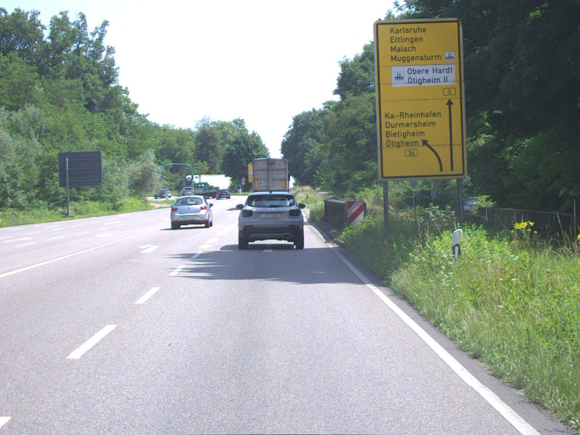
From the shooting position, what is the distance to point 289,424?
837 centimetres

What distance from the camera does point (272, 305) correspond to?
1712 cm

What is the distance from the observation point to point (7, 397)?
9336mm

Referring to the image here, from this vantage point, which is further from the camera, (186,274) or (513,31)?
(513,31)

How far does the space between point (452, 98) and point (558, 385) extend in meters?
20.8

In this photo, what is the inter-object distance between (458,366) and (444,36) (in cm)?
1941

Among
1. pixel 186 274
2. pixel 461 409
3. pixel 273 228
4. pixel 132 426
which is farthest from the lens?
pixel 273 228

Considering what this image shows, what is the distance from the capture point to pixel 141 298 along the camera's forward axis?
18156 mm

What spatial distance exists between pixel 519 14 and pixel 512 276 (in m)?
14.6

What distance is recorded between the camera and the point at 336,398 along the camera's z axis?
31.1ft

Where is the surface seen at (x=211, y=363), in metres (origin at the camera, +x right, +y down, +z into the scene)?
(-0.73, 1.34, 11.45)

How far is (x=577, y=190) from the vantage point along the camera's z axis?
148 ft

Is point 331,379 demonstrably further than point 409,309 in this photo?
No

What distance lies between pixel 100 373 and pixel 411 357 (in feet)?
10.0

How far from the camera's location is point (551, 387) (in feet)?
30.6

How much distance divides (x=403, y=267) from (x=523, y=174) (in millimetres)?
34413

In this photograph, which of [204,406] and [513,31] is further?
[513,31]

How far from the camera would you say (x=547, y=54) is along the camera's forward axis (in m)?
26.8

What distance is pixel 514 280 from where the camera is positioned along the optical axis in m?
15.4

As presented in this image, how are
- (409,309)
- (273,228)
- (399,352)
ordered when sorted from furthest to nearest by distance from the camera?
(273,228), (409,309), (399,352)

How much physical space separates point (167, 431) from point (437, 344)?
537 centimetres

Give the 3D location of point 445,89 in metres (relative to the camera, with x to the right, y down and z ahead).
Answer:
(3.71, -3.04, 29.70)

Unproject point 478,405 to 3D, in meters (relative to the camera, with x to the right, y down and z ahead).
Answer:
(1.39, 1.38, 9.21)
